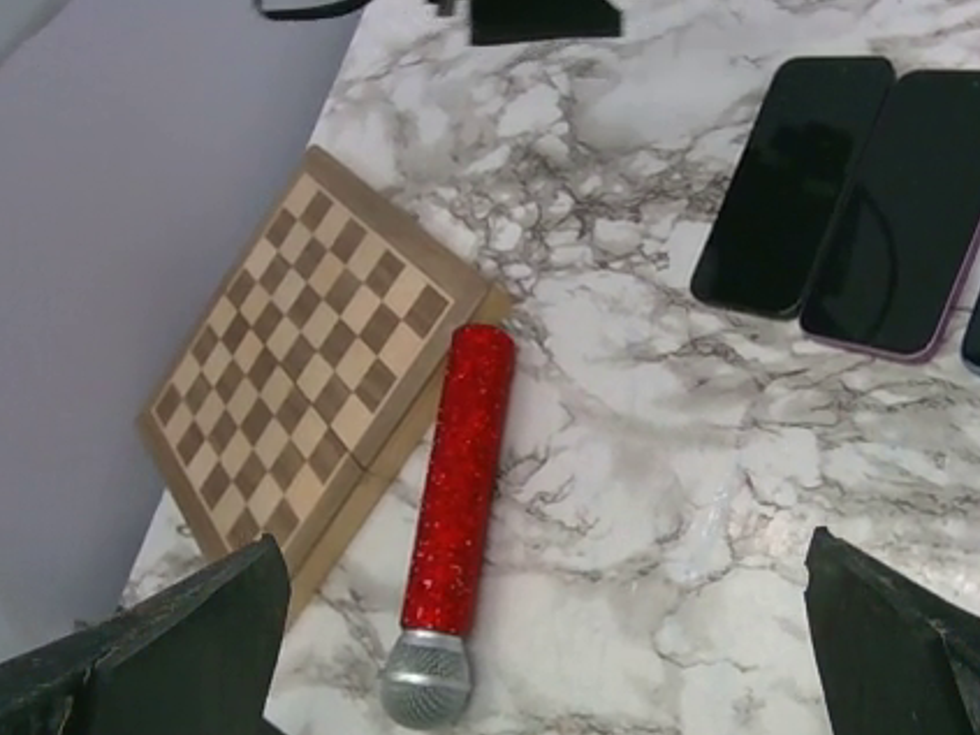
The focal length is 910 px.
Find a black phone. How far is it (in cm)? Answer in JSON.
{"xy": [818, 110], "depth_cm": 48.3}
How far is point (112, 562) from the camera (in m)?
0.792
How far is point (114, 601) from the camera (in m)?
0.801
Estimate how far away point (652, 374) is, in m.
0.506
